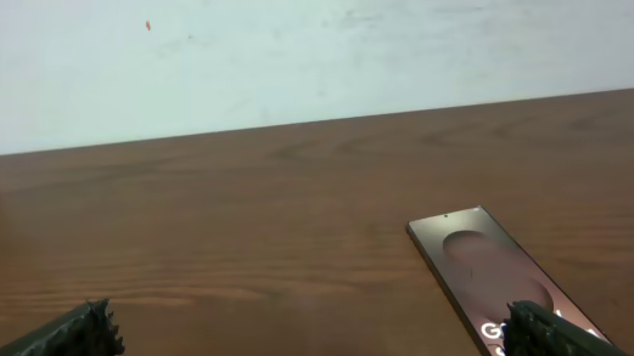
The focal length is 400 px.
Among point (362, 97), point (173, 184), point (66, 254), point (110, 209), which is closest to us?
point (66, 254)

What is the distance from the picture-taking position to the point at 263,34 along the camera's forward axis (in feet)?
1.808

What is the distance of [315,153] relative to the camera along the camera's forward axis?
0.521m

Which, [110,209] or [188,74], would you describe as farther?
[188,74]

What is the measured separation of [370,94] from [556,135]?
25.1 cm

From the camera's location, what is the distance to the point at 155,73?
56.6cm

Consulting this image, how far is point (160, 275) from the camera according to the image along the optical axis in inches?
13.65

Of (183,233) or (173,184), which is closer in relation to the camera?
(183,233)

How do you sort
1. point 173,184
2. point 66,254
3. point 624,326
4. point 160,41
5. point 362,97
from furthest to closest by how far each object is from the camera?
point 362,97
point 160,41
point 173,184
point 66,254
point 624,326

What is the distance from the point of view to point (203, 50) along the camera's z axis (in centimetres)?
55.5

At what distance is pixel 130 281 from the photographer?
0.343 metres

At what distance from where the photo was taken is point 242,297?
0.318 meters

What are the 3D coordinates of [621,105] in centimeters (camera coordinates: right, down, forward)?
(43.0, -10.3, 57.7)

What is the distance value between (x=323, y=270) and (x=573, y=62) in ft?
1.703

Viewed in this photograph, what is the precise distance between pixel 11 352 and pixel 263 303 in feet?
0.832

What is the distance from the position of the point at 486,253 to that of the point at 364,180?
166 millimetres

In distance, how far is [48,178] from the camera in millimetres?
528

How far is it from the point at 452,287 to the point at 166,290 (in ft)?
0.766

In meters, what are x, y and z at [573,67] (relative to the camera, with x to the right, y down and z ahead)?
(0.379, -0.164, 0.603)

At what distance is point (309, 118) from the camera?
615 mm

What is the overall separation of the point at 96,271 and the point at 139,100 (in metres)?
0.310

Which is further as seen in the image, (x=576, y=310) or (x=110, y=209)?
(x=110, y=209)

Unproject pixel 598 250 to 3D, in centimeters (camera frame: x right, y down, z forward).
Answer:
(23.2, 6.1, 33.3)
